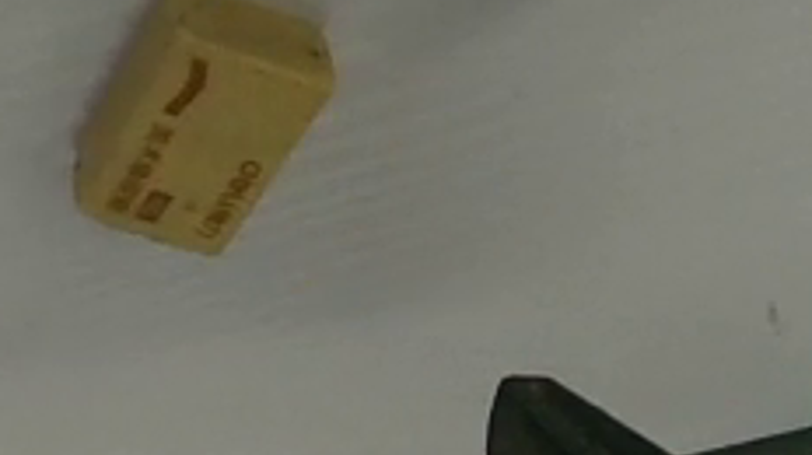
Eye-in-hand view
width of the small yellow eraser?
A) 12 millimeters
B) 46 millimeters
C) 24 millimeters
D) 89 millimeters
C
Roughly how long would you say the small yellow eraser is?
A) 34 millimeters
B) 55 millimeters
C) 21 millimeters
A
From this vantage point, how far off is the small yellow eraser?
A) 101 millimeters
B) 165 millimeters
B
